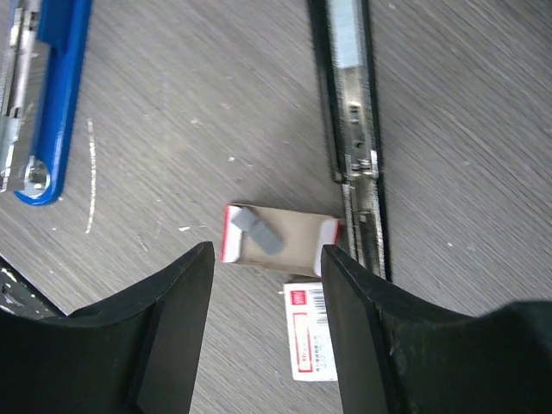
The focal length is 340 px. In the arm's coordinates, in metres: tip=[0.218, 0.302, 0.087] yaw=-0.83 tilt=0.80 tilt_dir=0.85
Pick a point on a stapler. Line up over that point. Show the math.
Stapler: at (48, 29)
Going straight down, the gripper lands at: (280, 229)
Offset right in the image ≈ -0.136 m
Offset up in the image ≈ 0.120 m
Image right, in the arm's axes = (cos(yaw), sin(yaw)) = (cos(-0.83), sin(-0.83)) = (0.675, -0.738)
Image up, in the arm's axes = (-sin(yaw), cos(yaw)) = (0.738, 0.675)
Move = offset right × image right + offset up × image up = -0.136 × (0.675, -0.738) + 0.120 × (0.738, 0.675) = (-0.003, 0.181) m
New position = tip + move = (0.218, 0.302) + (-0.003, 0.181) = (0.215, 0.483) m
Distance to move = √((-0.003)² + 0.181²) = 0.181 m
Lined up already (within 0.02 m)? 0.181 ≥ 0.02, so no
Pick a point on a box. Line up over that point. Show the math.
Box: at (305, 232)
Going straight down, the gripper lands at: (280, 229)
Offset right in the image ≈ 0.016 m
Offset up in the image ≈ -0.001 m
Image right, in the arm's axes = (cos(yaw), sin(yaw)) = (cos(-0.83), sin(-0.83)) = (0.675, -0.738)
Image up, in the arm's axes = (-sin(yaw), cos(yaw)) = (0.738, 0.675)
Move = offset right × image right + offset up × image up = 0.016 × (0.675, -0.738) + (-0.001) × (0.738, 0.675) = (0.010, -0.012) m
New position = tip + move = (0.218, 0.302) + (0.010, -0.012) = (0.228, 0.290) m
Distance to move = √(0.010² + (-0.012)²) = 0.016 m
Lined up already (within 0.02 m)? 0.016 < 0.02, so yes
